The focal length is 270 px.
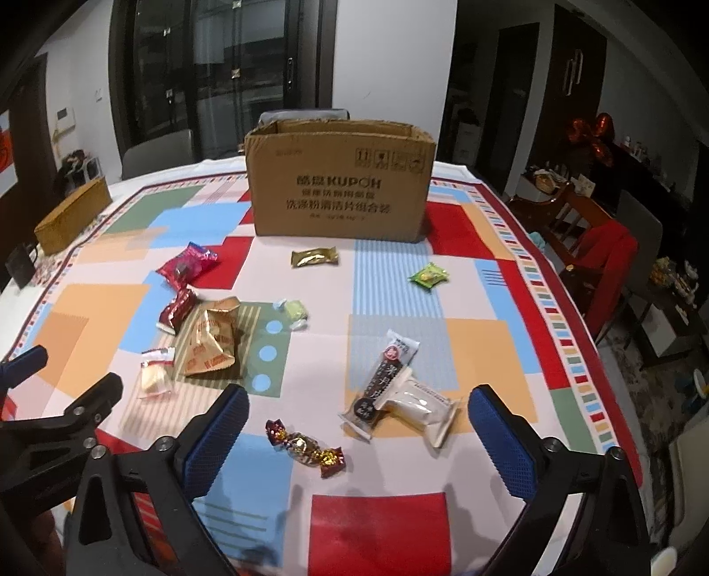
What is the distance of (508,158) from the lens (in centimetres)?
230.1

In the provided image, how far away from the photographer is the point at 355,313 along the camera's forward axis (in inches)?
11.36

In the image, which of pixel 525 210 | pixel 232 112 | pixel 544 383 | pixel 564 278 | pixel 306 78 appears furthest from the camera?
pixel 232 112

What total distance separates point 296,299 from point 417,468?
210mm

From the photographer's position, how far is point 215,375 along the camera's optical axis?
22.5 cm

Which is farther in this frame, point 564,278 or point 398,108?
point 398,108

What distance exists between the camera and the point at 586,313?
0.525 meters

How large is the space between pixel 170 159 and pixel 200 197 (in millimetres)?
528

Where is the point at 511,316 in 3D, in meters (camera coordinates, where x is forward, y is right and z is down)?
(0.298, 0.187, 0.014)

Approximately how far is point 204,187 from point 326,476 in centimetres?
64.0

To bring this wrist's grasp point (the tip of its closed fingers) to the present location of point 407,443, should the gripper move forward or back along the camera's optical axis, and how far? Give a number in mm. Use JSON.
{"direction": "forward", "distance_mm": 66}

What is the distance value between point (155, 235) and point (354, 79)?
1.272 metres

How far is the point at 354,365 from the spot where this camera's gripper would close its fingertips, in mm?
118

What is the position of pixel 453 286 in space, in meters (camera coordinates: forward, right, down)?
(0.326, 0.119, -0.023)

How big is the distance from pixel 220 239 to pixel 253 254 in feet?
0.247

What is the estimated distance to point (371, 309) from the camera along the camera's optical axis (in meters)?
0.293

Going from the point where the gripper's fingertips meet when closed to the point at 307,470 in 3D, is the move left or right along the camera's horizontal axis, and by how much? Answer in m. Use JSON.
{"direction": "left", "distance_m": 0.039}

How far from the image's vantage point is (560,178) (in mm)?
1733

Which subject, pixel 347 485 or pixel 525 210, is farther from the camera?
pixel 525 210

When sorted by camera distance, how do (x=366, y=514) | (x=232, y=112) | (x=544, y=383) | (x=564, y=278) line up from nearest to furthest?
(x=366, y=514)
(x=544, y=383)
(x=564, y=278)
(x=232, y=112)

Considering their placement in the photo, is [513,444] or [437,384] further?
[437,384]

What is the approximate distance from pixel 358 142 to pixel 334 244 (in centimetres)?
14.3

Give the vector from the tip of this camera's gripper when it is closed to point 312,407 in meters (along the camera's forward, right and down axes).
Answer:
(0.085, -0.040, 0.049)

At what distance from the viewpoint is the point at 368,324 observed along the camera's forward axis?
279 millimetres

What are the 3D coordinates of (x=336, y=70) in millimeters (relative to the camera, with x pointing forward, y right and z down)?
(1008, -112, -1200)

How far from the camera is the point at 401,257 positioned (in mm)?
359

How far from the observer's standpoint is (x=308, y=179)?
0.309m
